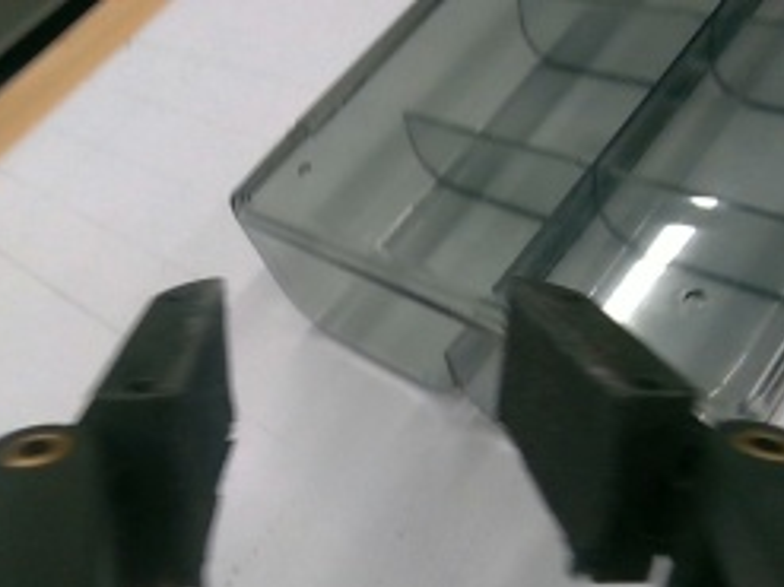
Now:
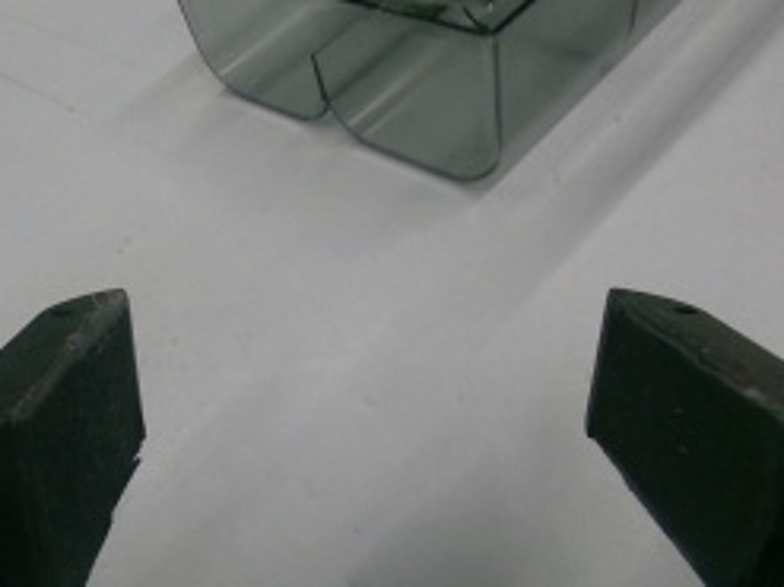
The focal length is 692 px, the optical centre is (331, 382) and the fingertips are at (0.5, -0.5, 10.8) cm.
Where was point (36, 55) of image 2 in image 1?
[84, 256]
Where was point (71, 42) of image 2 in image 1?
[121, 238]
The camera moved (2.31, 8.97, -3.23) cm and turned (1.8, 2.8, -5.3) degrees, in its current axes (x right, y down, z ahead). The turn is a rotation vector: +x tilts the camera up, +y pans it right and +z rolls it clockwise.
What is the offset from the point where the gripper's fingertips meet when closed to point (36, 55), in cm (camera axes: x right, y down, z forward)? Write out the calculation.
Same point in image 1: (84, 256)
Lens distortion: small
Corrected for the turn = (84, 256) rotated by (-1.8, -2.8, 5.3) degrees = (59, 252)
Shift in y = 252 - 55 = 197 px
Pixels from centre = 252 - 382 = -130 px
Depth = (focal length * move down - pixels from centre * move ahead) / shift = (692 * 8.97 - (-130) * (-3.23)) / 197 = (6207.24 - 419.9) / 197 = 5787.34 / 197 = 29.4 cm
Right of the camera ≈ -12.7 cm
Down from the camera ≈ -14.1 cm
From the fingertips = (right, down, depth) - fingertips = (-12.7, -14.1, 29.4) - (0.5, -0.5, 10.8) = (-13.2, -13.6, 18.6) cm
Between the fingers? no
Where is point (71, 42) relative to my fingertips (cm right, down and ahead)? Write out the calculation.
Same point in image 1: (121, 238)
Lens distortion: small
Corrected for the turn = (121, 238) rotated by (-1.8, -2.8, 5.3) degrees = (98, 238)
Shift in y = 238 - 42 = 196 px
Pixels from centre = 238 - 382 = -144 px
Depth = (focal length * move down - pixels from centre * move ahead) / shift = (692 * 8.97 - (-144) * (-3.23)) / 196 = (6207.24 - 465.12) / 196 = 5742.12 / 196 = 29.3 cm
Right of the camera ≈ -11.1 cm
Down from the camera ≈ -14.6 cm
From the fingertips = (right, down, depth) - fingertips = (-11.1, -14.6, 29.3) - (0.5, -0.5, 10.8) = (-11.6, -14.1, 18.5) cm
Between the fingers? no
